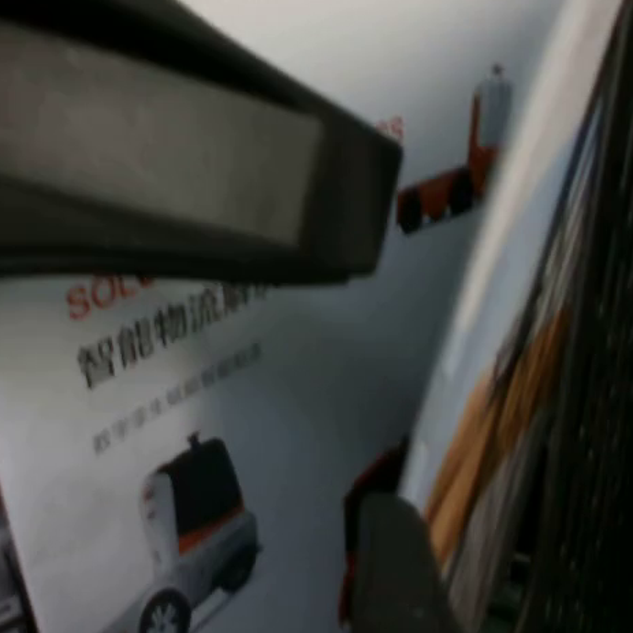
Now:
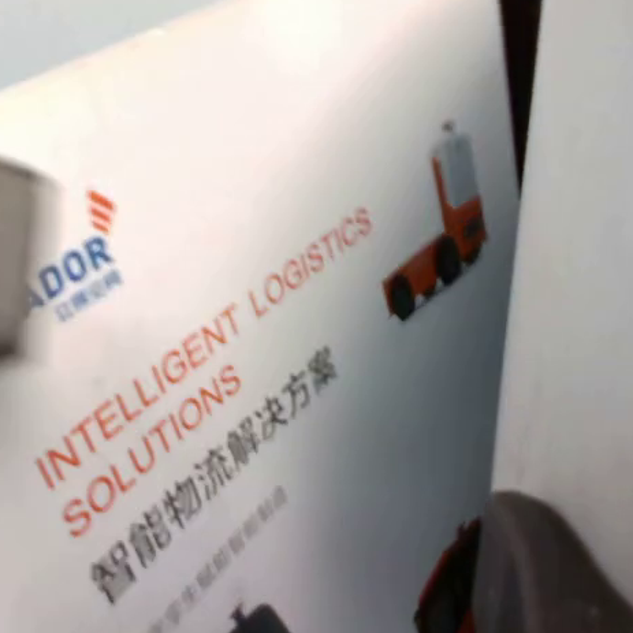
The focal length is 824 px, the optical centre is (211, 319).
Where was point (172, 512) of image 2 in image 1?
[160, 330]
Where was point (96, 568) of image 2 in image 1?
[83, 352]
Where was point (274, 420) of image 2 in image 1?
[267, 282]
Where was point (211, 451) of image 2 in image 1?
[206, 290]
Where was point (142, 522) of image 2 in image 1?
[132, 329]
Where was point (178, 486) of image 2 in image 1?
[170, 309]
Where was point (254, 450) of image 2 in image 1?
[244, 302]
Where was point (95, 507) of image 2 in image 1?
[95, 300]
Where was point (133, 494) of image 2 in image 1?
[130, 302]
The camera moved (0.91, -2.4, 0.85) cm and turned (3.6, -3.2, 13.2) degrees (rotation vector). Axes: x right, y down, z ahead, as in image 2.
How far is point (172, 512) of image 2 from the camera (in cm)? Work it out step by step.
In image 1: (160, 330)
Lens distortion: small
Without the rotation = (160, 330) rotated by (-3.6, 3.2, -13.2) degrees = (215, 387)
Disparity in y = 387 - 512 = -125 px
Pixels from centre = 387 - 319 = 68 px
Depth = (focal length × move down - pixels from centre × move ahead) / disparity = (824 × (-2.4) - 68 × 0.85) / (-125) = (-1977.6 - 57.8) / (-125) = -2035.4 / (-125) = 16.3 cm
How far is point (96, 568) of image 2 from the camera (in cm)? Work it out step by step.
In image 1: (83, 352)
Lens distortion: small
Without the rotation = (83, 352) rotated by (-3.6, 3.2, -13.2) degrees = (146, 426)
Disparity in y = 426 - 568 = -142 px
Pixels from centre = 426 - 319 = 107 px
Depth = (focal length × move down - pixels from centre × move ahead) / disparity = (824 × (-2.4) - 107 × 0.85) / (-142) = (-1977.6 - 90.95) / (-142) = -2068.55 / (-142) = 14.6 cm
